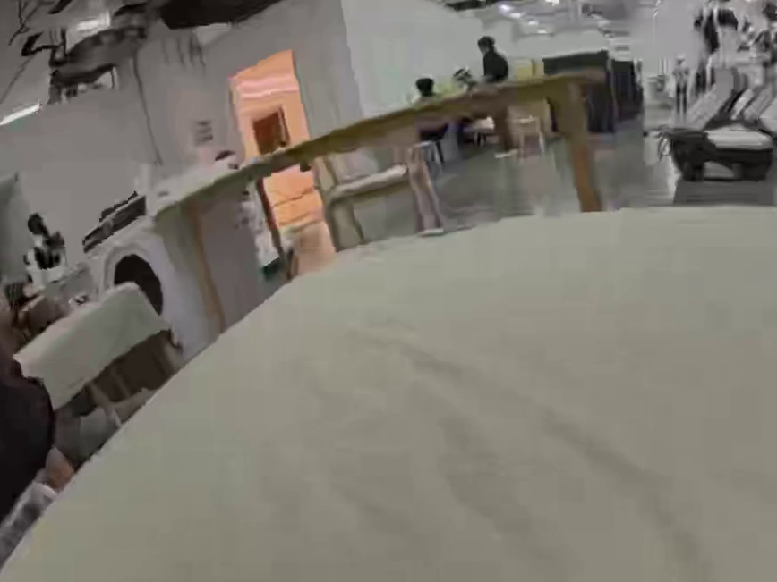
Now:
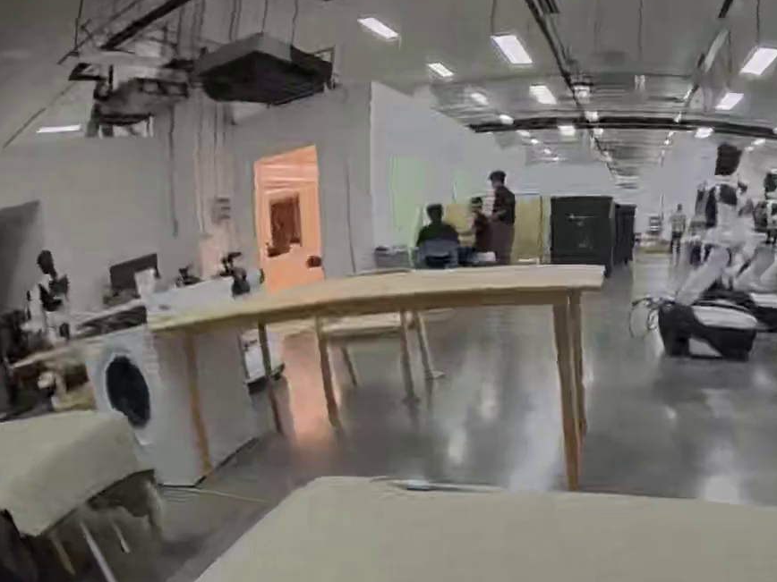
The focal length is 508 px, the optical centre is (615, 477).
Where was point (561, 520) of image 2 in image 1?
[599, 231]
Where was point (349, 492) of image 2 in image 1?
[364, 255]
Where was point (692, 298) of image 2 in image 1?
[702, 121]
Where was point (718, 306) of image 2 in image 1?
[730, 130]
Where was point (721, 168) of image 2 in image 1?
out of view
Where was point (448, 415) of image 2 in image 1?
hidden
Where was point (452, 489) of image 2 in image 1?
[475, 229]
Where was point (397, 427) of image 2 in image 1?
hidden
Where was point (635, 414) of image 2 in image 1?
hidden
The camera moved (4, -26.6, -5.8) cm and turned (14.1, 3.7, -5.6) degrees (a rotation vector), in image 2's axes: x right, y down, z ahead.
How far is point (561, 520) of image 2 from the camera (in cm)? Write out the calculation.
Same point in image 1: (599, 231)
Lens distortion: too large to triangulate
Depth ≈ 81.6 cm
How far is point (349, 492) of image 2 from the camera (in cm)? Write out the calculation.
Same point in image 1: (364, 255)
Lens distortion: too large to triangulate
Depth ≈ 87.8 cm
